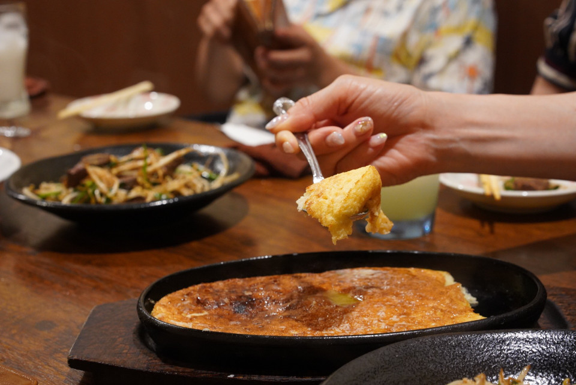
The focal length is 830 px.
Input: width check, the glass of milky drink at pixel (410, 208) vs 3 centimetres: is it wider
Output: Yes
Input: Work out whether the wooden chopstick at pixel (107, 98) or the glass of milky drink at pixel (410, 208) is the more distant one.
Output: The wooden chopstick is farther.
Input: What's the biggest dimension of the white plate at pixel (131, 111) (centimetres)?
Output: Estimated 12.7 centimetres.
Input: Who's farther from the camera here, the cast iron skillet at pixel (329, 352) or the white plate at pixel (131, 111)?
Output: The white plate.
